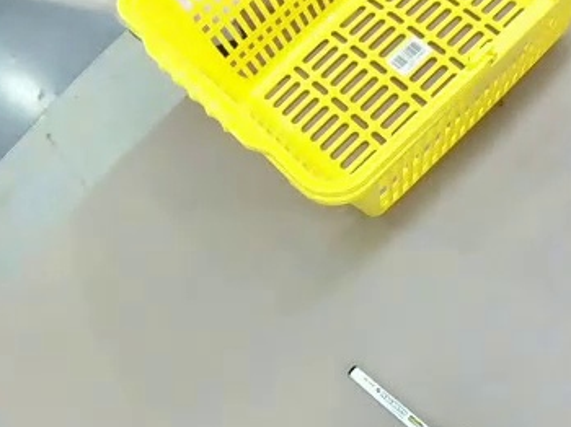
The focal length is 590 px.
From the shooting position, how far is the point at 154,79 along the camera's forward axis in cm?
178.5

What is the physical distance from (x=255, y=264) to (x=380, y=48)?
245mm

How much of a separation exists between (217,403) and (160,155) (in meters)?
0.259

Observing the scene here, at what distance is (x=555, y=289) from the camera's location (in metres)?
0.464

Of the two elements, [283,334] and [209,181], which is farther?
[209,181]

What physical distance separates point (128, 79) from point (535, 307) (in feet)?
5.296

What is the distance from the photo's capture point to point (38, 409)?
0.566 meters

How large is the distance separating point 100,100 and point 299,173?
1.643 meters

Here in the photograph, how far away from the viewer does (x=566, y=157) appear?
0.492 meters

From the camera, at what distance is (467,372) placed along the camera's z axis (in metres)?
0.466

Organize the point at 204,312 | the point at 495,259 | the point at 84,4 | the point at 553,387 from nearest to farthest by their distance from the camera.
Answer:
the point at 553,387 < the point at 495,259 < the point at 204,312 < the point at 84,4

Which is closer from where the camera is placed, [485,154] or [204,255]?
[485,154]

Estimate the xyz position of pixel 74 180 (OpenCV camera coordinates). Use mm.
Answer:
(-661, -115, 1776)

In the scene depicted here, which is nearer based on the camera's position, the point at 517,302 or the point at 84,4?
the point at 517,302

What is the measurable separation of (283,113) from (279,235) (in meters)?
0.122

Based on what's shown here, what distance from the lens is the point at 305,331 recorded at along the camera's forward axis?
0.512m

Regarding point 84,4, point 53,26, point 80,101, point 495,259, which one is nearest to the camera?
point 495,259

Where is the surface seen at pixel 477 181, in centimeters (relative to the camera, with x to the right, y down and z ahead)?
(17.0, -3.1, 50.8)

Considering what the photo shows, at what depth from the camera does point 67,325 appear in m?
0.583

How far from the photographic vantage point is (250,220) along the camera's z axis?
55.7 centimetres

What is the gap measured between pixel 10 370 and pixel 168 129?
318mm

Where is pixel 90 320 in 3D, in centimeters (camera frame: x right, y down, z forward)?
(-20.1, 10.7, 57.7)

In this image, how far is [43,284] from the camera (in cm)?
60.5
